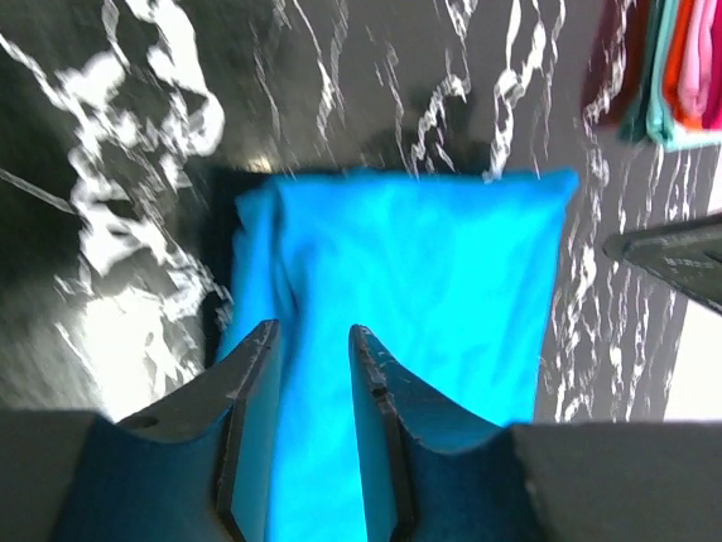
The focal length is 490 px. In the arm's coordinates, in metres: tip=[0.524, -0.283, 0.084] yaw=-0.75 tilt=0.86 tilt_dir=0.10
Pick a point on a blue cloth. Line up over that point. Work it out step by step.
Blue cloth: pixel (438, 262)
Spot straight below the gripper: (252, 301)
Error right in the picture ~ 0.098 m
Error up in the picture ~ 0.002 m
Picture right, in the arm's axes = (cos(yaw), sin(yaw)) = (cos(-0.75), sin(-0.75)) = (0.732, -0.682)
Picture up, in the arm's axes = (-sin(yaw), cos(yaw)) = (0.682, 0.732)
Move = error right * picture right + error up * picture up = 0.098 * (0.732, -0.682) + 0.002 * (0.682, 0.732) = (0.073, -0.065) m
Goal = tip + move = (0.524, -0.283) + (0.073, -0.065) = (0.597, -0.348) m
Length of the move = sqrt(0.073**2 + (-0.065)**2) = 0.098 m
Lined up to begin with (within 0.02 m)? 0.098 >= 0.02, so no
